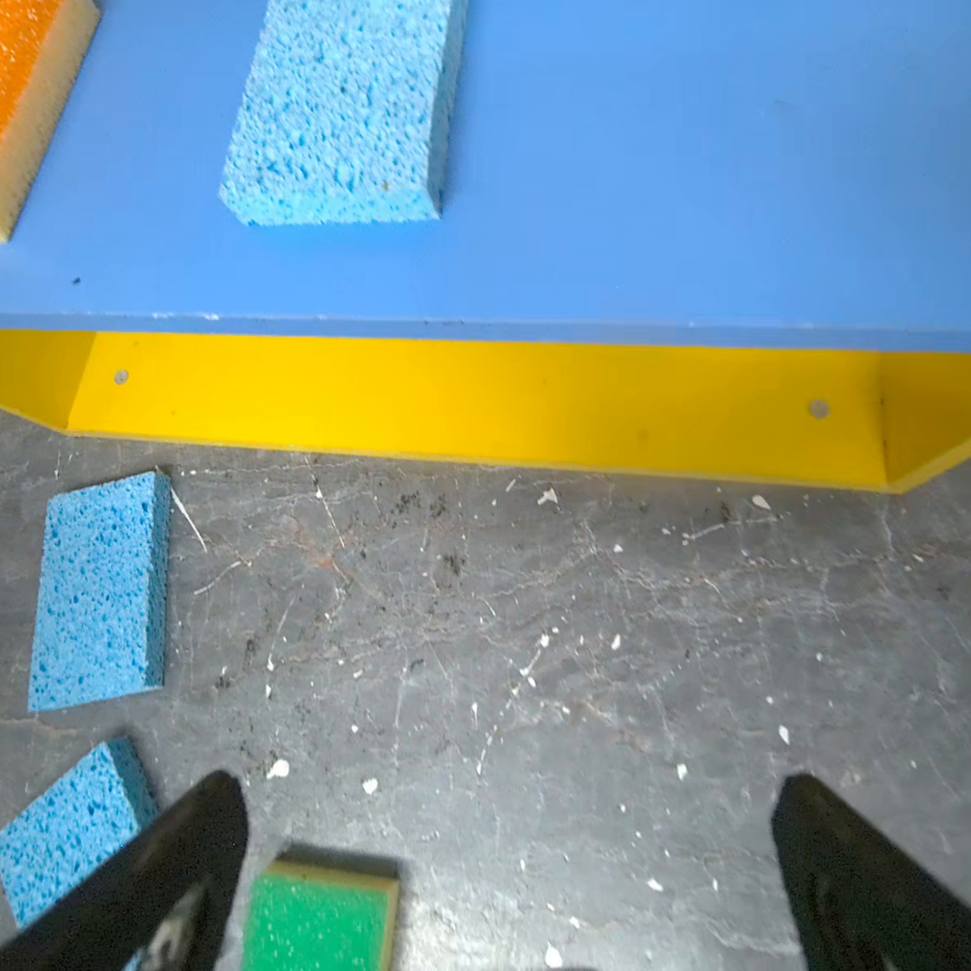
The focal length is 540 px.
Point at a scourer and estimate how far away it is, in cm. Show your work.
Position in the image: (322, 915)
Edges: (248, 914), (394, 929)
Span in the image = √((394 - 248)² + (929 - 914)²) = 147 px
True span ≈ 7.0 cm
Depth = focal length · true span / span in the image = 540 · 7.0 / 147 = 25.7 cm
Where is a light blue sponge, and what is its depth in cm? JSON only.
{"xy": [74, 827], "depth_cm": 28.4}
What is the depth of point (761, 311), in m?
0.16
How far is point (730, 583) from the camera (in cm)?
27.6
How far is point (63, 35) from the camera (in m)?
0.24
